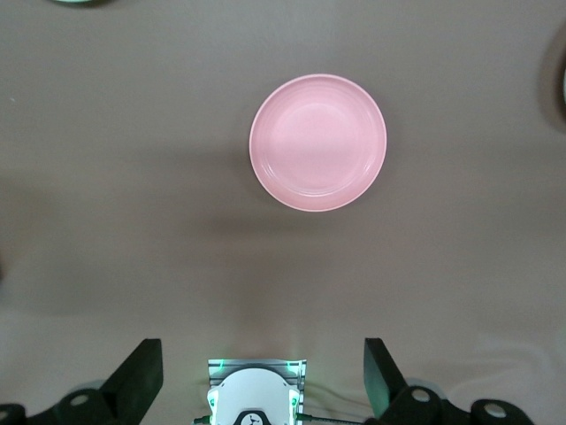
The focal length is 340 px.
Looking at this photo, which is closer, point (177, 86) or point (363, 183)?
point (177, 86)

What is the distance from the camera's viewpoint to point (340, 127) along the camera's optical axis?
503mm

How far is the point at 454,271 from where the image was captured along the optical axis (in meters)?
0.616

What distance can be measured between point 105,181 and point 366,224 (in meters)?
0.418

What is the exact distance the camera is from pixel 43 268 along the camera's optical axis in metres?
0.571

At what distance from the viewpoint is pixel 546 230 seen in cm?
59.5

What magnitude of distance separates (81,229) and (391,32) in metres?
0.551

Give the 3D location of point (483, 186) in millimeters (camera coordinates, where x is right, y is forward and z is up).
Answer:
(322, 555, 49)

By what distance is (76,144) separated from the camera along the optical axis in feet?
1.627

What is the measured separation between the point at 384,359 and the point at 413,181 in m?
0.463

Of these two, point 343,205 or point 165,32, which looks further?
point 343,205

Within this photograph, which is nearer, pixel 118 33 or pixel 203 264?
pixel 118 33

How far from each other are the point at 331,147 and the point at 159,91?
0.843 feet

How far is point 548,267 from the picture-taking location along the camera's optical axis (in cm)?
62.6

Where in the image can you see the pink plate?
(318, 142)

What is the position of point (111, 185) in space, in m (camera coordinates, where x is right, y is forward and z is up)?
(-0.266, 0.522, 0.047)

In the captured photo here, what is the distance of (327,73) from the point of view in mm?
478

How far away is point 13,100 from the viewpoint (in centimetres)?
46.9
